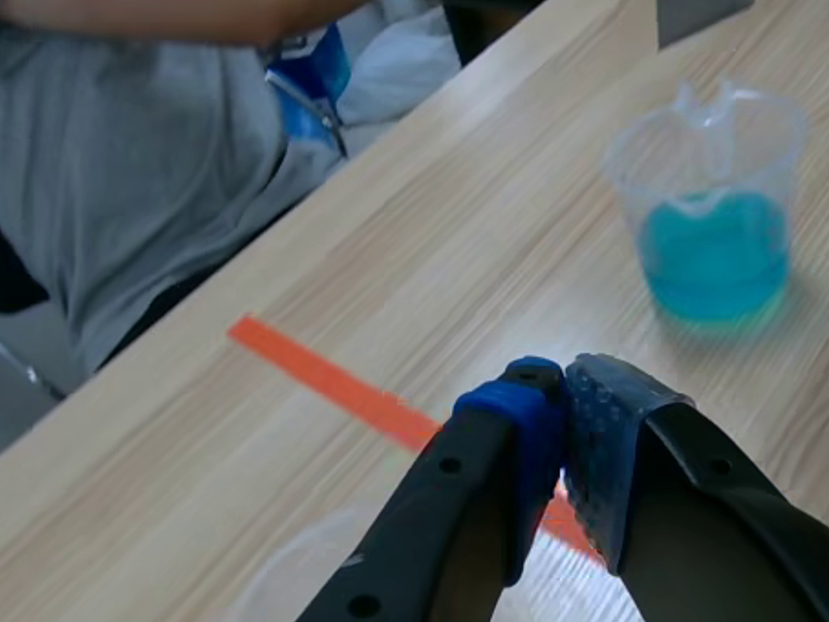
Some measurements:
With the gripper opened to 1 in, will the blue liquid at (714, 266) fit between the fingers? no
